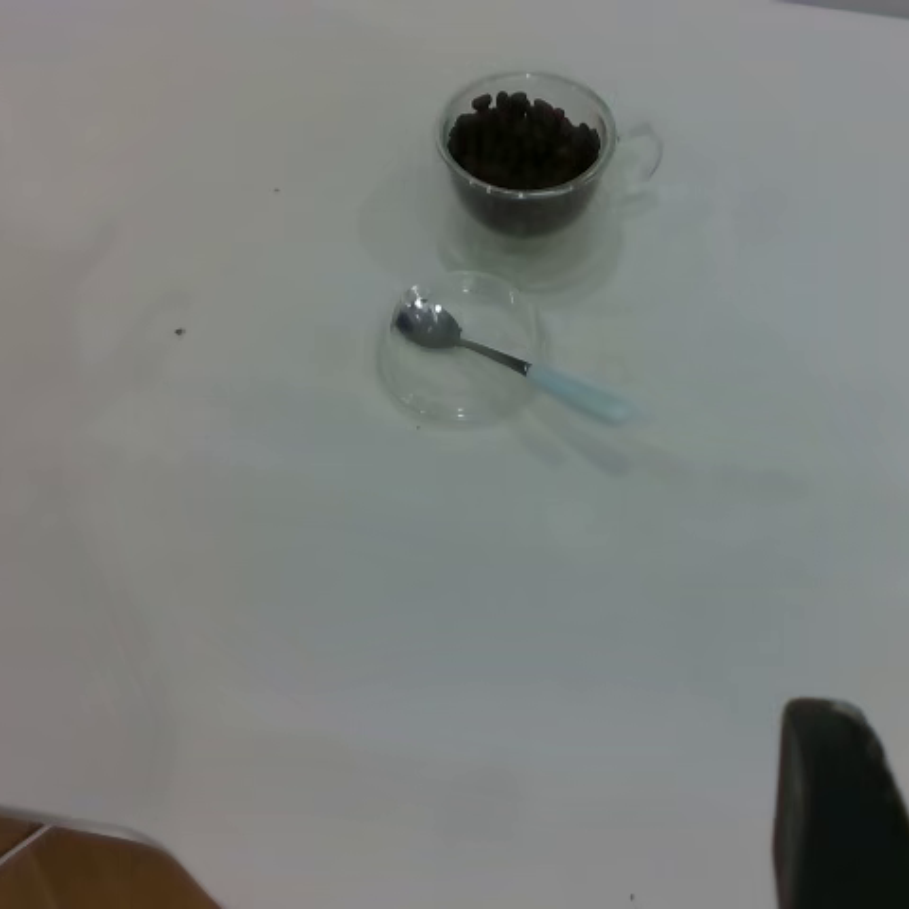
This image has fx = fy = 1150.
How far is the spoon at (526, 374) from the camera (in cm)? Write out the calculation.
Actual span ≈ 12.9 cm
Endpoints: (397, 309), (622, 422)
Span in the image = sqrt((622 - 397)^2 + (422 - 309)^2) = 252 px
Depth = focal length * actual span / span in the image = 1150 * 12.9 / 252 = 58.9 cm
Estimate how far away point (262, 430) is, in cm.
55.0
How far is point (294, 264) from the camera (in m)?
0.607
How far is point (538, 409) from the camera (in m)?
0.562
